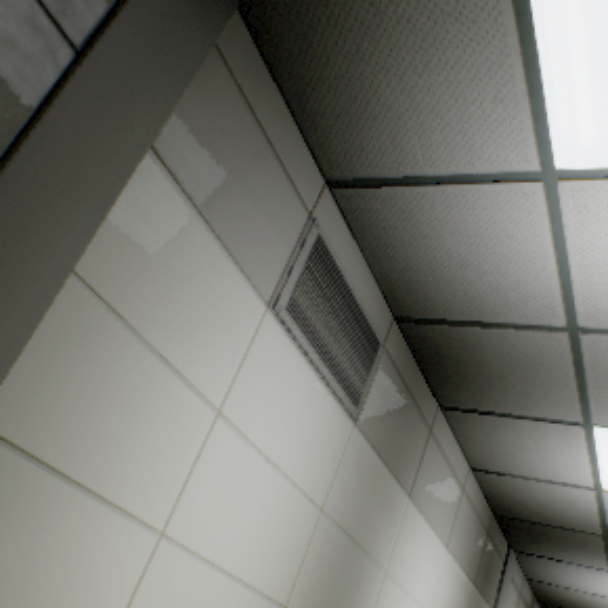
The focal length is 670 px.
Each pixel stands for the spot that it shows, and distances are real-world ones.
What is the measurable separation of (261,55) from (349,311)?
3.93 feet

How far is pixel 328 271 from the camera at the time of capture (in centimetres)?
316

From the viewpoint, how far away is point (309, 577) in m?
3.15

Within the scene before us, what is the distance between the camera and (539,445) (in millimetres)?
4398

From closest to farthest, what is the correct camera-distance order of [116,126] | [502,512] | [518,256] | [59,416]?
[59,416], [116,126], [518,256], [502,512]

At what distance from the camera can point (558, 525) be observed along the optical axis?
17.9 ft

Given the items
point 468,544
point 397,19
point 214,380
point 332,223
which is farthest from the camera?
point 468,544

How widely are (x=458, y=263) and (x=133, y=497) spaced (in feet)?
6.06

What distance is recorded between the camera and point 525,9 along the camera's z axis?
2177 mm

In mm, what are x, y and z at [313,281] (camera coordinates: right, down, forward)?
(55, -75, 3058)

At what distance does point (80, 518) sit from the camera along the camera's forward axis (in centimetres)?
203

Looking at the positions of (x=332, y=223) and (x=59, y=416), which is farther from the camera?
(x=332, y=223)

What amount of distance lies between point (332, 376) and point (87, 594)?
1543 millimetres

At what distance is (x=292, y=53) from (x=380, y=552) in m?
2.71

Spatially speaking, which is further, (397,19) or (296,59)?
(296,59)

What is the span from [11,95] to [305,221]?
54.3 inches

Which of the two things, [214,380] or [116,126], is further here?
[214,380]

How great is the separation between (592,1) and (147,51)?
1.32 m

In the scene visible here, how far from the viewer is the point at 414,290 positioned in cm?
353

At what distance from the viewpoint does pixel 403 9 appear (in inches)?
91.8

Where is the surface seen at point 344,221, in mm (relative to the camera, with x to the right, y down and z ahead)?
(211, -369, 3318)

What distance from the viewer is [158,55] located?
225 cm

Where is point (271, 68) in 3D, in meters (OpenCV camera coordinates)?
(-0.11, -0.86, 2.75)
